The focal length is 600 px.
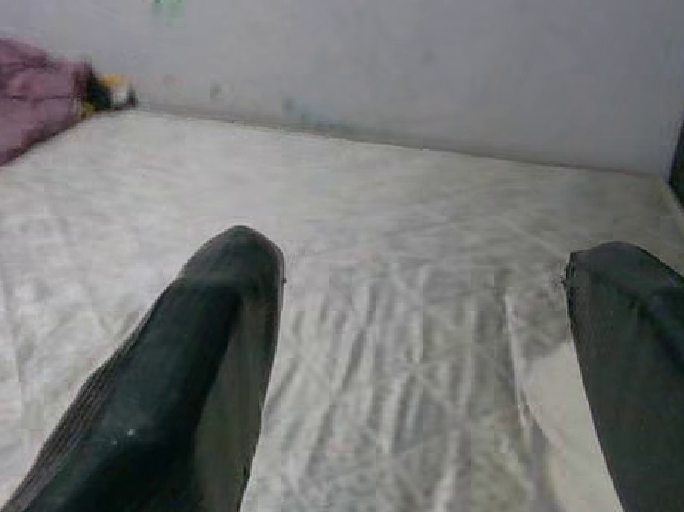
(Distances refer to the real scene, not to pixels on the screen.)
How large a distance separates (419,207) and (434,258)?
0.174 meters

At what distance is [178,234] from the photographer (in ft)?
3.113

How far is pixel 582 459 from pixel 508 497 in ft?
0.425

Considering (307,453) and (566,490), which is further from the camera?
(307,453)

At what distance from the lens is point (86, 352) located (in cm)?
70.8

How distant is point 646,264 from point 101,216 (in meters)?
1.008

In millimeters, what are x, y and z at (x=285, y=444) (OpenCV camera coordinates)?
(-55, 184, 598)

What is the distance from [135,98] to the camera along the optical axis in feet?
4.893

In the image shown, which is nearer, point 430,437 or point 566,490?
point 566,490

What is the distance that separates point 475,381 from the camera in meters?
0.683

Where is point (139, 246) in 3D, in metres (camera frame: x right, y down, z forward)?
(-0.301, -0.015, 0.916)

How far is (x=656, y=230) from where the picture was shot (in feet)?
3.273

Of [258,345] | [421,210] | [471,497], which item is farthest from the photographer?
[421,210]

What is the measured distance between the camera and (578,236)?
3.198 ft

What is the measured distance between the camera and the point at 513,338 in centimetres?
74.8

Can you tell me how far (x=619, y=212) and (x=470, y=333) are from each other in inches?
19.09

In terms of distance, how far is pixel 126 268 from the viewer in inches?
33.99

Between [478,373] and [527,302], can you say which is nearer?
[478,373]

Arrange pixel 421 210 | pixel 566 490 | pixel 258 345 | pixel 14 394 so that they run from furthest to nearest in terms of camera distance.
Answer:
pixel 421 210
pixel 14 394
pixel 566 490
pixel 258 345

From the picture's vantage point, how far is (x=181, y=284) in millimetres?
76

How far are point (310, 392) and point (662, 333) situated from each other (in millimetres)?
612

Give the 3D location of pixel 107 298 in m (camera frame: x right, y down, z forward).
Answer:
(-0.303, 0.054, 0.800)

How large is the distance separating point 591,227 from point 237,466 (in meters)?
1.025
